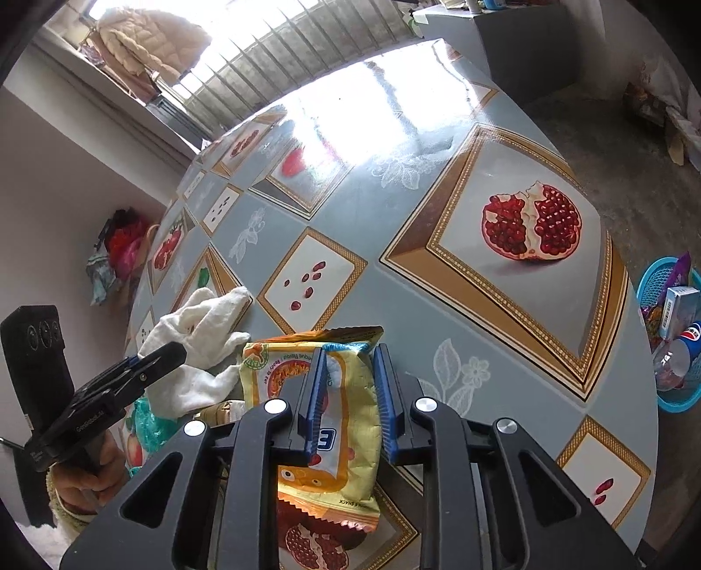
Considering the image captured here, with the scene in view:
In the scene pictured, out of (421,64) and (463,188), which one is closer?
(463,188)

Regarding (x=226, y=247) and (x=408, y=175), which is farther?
(x=226, y=247)

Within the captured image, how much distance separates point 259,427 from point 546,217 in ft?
0.530

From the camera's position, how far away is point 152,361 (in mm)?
146

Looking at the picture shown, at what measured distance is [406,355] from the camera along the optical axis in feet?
0.419

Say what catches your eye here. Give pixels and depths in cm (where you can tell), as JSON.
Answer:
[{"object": "yellow snack packet", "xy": [346, 420], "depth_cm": 11.3}, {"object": "cloth", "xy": [197, 333], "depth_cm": 18.2}, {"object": "blue basket", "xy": [670, 403]}]

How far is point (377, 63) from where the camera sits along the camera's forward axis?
0.906 feet

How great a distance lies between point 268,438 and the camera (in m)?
0.065

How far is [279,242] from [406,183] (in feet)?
0.354

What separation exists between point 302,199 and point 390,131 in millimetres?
96

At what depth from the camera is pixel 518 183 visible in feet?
0.419

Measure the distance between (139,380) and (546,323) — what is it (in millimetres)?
240

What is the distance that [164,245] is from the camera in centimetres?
38.5

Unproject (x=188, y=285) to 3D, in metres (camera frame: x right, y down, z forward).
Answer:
(-0.184, -0.005, 0.274)

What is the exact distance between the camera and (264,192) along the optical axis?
257 mm

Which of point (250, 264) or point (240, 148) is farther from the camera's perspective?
point (240, 148)

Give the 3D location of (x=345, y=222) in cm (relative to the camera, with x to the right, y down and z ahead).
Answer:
(-0.2, -4.6, 18.2)

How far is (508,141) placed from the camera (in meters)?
0.140
